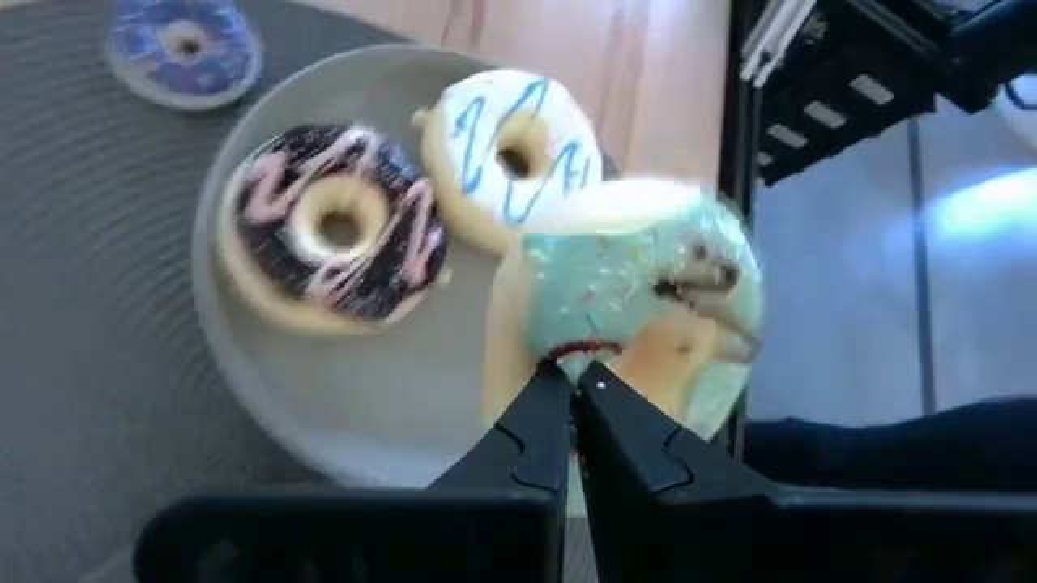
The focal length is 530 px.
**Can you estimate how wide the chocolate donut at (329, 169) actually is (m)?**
0.077 meters

